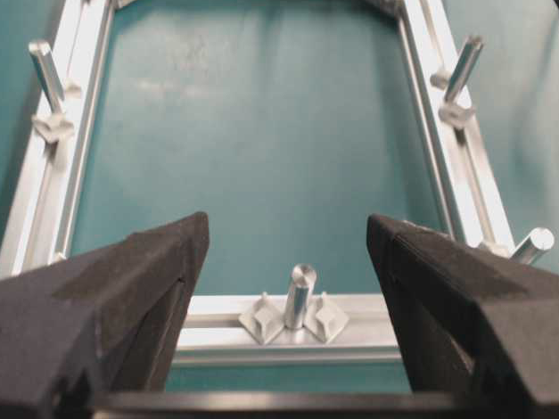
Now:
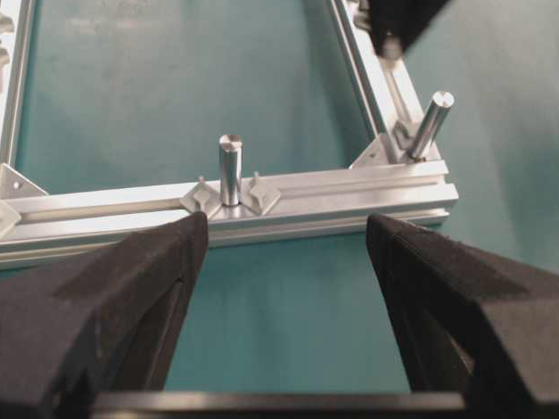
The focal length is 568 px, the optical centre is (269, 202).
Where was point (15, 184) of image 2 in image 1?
hidden
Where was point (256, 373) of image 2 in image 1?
out of view
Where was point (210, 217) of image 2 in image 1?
[270, 340]
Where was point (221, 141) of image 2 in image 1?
[293, 272]
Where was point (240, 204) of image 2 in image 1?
[303, 328]
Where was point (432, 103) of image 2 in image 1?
[528, 241]
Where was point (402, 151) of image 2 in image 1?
hidden
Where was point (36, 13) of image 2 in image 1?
[105, 72]
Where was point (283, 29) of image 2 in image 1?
[359, 110]
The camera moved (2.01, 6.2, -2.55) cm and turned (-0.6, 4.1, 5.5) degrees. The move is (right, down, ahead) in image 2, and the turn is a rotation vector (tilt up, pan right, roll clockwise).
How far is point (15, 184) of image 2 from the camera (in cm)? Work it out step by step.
Same point in image 1: hidden, so can't triangulate
Depth by eye ≈ 34.0 cm
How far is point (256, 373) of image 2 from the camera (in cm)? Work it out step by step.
Same point in image 1: out of view, so can't triangulate
Depth by eye ≈ 31.0 cm
